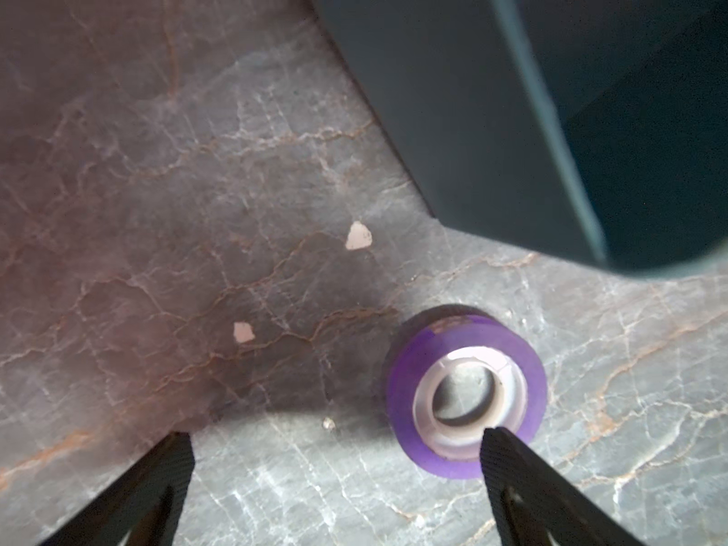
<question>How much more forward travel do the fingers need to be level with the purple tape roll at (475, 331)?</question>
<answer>About 0.7 in</answer>
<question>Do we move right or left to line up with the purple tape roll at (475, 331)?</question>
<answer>Right</answer>
